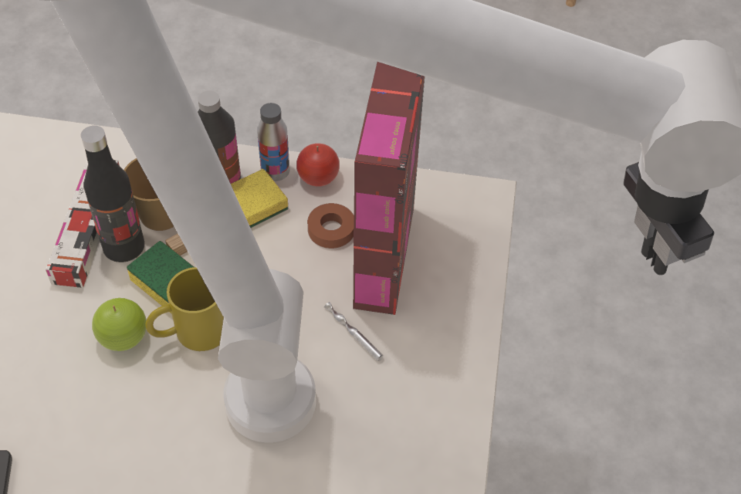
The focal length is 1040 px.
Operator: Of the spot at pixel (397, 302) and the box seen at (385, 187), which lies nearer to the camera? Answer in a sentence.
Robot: It's the box seen at (385, 187).
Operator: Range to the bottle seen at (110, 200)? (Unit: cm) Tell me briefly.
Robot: 137 cm, roughly.
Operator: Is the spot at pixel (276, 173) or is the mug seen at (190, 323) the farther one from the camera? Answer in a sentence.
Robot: It would be the spot at pixel (276, 173).
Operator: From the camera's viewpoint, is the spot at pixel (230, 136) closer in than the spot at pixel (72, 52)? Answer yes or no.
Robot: Yes.
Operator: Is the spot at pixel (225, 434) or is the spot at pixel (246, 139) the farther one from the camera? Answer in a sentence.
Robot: The more distant is the spot at pixel (246, 139).
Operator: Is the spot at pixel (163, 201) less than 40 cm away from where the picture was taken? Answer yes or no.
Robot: No.
